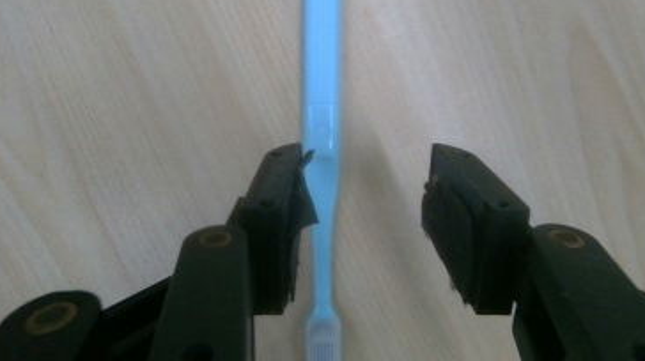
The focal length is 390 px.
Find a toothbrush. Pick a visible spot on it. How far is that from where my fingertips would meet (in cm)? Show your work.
Where the fingertips would meet: pixel (360, 178), depth ≈ 11.2 cm
Toothbrush: pixel (321, 55), depth ≈ 12.7 cm
Ahead = object depth - fingertip depth = 12.7 - 11.2 = 1.5 cm
Right of the fingertips ≈ -1.2 cm
Down from the fingertips ≈ -3.9 cm
Straight-line distance = sqrt(ahead^2 + right^2 + down^2) = sqrt(1.5^2 + (-1.2)^2 + (-3.9)^2) = 4.3 cm
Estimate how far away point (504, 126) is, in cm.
13.3
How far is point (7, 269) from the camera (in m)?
0.136
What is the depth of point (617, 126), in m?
0.134
